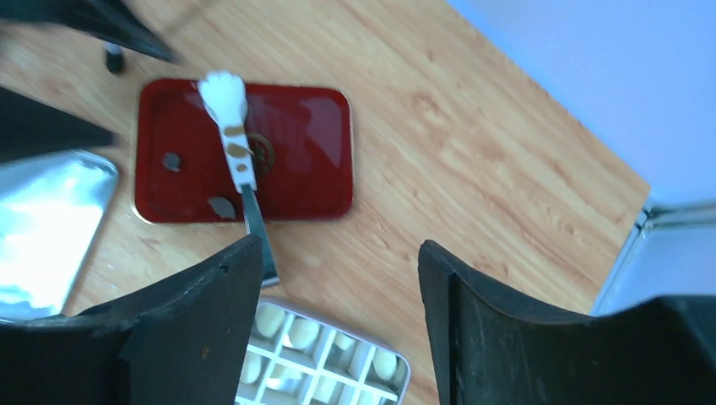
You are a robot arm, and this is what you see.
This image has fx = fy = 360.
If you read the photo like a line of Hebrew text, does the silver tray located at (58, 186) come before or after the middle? after
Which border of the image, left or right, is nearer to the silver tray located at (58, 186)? left
